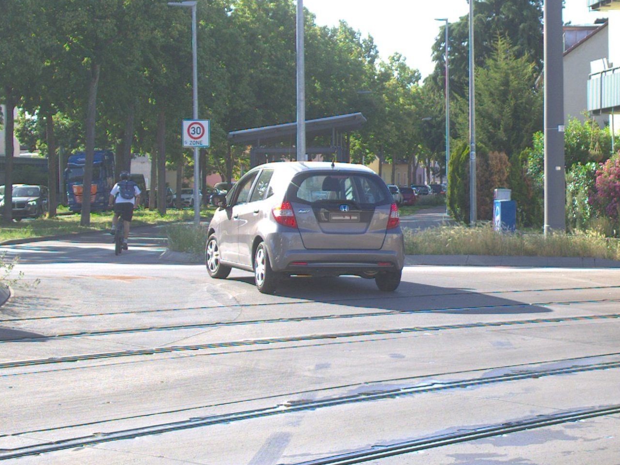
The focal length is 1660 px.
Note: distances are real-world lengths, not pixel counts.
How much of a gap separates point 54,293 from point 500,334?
18.8 ft

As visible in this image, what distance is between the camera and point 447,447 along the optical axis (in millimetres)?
9156

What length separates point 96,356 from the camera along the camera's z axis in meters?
13.5

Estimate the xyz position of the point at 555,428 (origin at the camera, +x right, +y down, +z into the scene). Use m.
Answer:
(1.47, 1.16, 9.86)

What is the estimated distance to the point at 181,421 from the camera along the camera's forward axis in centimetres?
996

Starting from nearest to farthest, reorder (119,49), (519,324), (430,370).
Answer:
1. (430,370)
2. (519,324)
3. (119,49)

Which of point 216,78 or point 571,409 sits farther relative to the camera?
point 216,78

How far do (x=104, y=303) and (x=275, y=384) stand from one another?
6.24m

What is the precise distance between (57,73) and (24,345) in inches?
1556

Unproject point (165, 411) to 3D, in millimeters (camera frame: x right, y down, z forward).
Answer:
(-910, 1117, 10469)

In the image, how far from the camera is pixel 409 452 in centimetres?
899

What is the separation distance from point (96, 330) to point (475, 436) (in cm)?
657

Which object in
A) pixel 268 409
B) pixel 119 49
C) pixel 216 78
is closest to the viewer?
pixel 268 409

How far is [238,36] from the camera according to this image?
6677cm

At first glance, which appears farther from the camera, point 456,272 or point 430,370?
point 456,272

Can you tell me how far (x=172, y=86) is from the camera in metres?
67.0

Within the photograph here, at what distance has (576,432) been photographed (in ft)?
31.7

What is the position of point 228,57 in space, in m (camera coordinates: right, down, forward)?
(-3.28, -6.97, 66.39)

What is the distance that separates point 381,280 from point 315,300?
93cm

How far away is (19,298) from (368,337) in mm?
4585

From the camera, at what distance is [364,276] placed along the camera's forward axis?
19149 millimetres

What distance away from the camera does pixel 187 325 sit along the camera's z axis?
1573cm

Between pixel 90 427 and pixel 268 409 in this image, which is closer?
pixel 90 427
